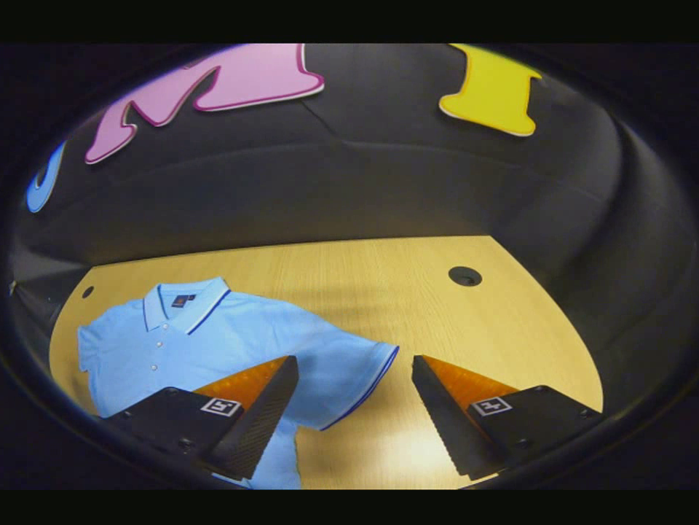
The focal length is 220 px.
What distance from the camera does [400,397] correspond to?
0.17m

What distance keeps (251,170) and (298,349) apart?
27.9 centimetres

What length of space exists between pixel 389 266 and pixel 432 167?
19.4 cm

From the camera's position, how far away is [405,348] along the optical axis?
0.703 feet

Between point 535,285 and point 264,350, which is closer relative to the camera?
point 264,350

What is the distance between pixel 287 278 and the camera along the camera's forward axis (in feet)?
1.03

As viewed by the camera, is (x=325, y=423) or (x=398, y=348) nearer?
(x=325, y=423)

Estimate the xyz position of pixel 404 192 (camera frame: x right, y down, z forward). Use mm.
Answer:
(89, -132, 337)

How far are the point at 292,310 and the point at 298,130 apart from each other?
263 millimetres

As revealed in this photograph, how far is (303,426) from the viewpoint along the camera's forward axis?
0.14 m

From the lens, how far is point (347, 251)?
36.8 cm

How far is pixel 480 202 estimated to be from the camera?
35.3 centimetres

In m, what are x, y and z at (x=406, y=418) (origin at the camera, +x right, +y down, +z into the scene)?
(0.052, 0.159, 0.145)

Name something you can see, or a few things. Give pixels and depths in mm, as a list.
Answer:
- wooden table (470, 321): 237 mm
- shirt (229, 343): 214 mm

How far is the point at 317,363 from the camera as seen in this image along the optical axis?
20.0 centimetres

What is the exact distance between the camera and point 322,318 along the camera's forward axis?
0.833 feet

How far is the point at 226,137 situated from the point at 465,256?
1.457 feet

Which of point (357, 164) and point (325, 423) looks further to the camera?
point (357, 164)
